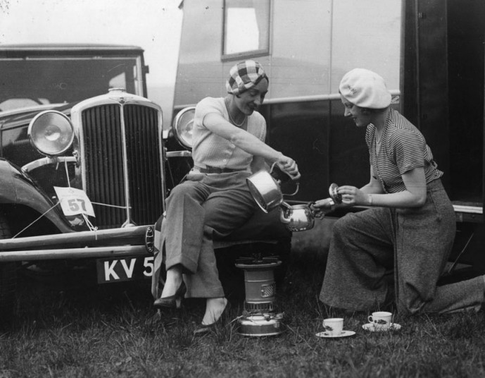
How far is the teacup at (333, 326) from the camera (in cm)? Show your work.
Opposite edges: (322, 326), (343, 326)
Physical size ~ 9.6 cm
Size in the image = 343 - 322 = 21 px
Focal length ~ 690 px
Depth = focal length * physical size / size in the image = 690 * 9.6 / 21 = 315.4 cm
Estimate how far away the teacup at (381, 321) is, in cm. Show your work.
Opposite edges: (368, 319), (392, 319)
Physical size ~ 11.5 cm
Size in the image = 392 - 368 = 24 px
Depth = focal length * physical size / size in the image = 690 * 11.5 / 24 = 330.6 cm
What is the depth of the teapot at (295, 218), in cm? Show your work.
Opposite edges: (280, 216), (314, 216)
Physical size ~ 16.9 cm
Size in the image = 314 - 280 = 34 px
Depth = focal length * physical size / size in the image = 690 * 16.9 / 34 = 343.0 cm
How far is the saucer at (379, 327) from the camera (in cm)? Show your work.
Opposite edges: (362, 327), (401, 327)
Physical size ~ 19.0 cm
Size in the image = 401 - 362 = 39 px
Depth = focal length * physical size / size in the image = 690 * 19.0 / 39 = 336.2 cm
